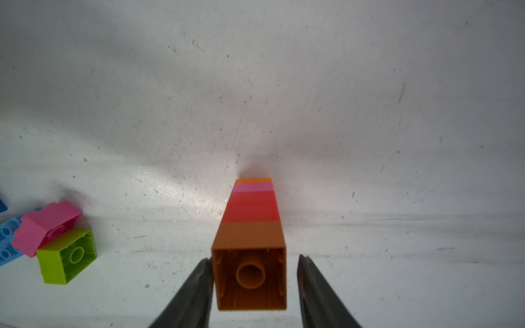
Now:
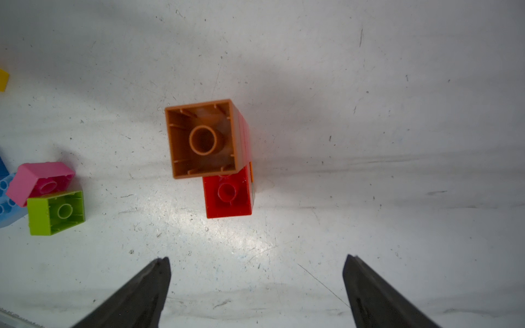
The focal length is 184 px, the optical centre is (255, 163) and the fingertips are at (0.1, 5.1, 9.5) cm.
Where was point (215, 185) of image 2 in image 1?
[234, 263]
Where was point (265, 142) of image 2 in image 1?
[286, 194]
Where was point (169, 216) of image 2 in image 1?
[185, 257]
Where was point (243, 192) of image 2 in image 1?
[274, 274]
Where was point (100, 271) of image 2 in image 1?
[116, 300]
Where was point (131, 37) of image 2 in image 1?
[138, 69]
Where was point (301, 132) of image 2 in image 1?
[325, 187]
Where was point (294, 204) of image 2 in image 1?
[310, 252]
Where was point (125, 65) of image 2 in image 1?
[132, 101]
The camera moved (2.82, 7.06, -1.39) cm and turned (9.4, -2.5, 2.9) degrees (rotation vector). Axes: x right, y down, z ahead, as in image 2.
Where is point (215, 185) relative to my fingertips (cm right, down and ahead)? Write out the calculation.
Match in image 1: (234, 263)
Lens distortion: small
Without the rotation = (234, 263) rotated by (-9.4, 2.5, -2.9) degrees = (247, 307)
Shift in y = 307 − 185 = 122 px
Pixels from centre = 307 − 163 = 144 px
Depth = (focal length × move down − pixels from centre × move ahead) ÷ shift = (184 × 7.06 − 144 × (-1.39)) ÷ 122 = (1299.04 − (-200.16)) ÷ 122 = 1499.2 ÷ 122 = 12.3 cm
Right of the camera ≈ -2.7 cm
Down from the camera ≈ 1.3 cm
From the fingertips = (right, down, depth) − fingertips = (-2.7, 1.3, 12.3) − (0.1, 5.1, 9.5) = (-2.8, -3.8, 2.8) cm
Would closing now pinch that exact spot? no
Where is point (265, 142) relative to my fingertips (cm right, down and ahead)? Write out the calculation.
Match in image 1: (286, 194)
Lens distortion: small
Without the rotation = (286, 194) rotated by (-9.4, 2.5, -2.9) degrees = (298, 225)
Shift in y = 225 − 142 = 83 px
Pixels from centre = 225 − 163 = 62 px
Depth = (focal length × move down − pixels from centre × move ahead) ÷ shift = (184 × 7.06 − 62 × (-1.39)) ÷ 83 = (1299.04 − (-86.18)) ÷ 83 = 1385.22 ÷ 83 = 16.7 cm
Right of the camera = (x − centre x) × depth ÷ focal length = (265 − 255) × 16.7 ÷ 184 = 0.9 cm
Down from the camera = (y − centre y) × depth ÷ focal length = (142 − 163) × 16.7 ÷ 184 = -1.9 cm
From the fingertips = (right, down, depth) − fingertips = (0.9, -1.9, 16.7) − (0.1, 5.1, 9.5) = (0.8, -7.0, 7.2) cm
Would closing now pinch that exact spot? no
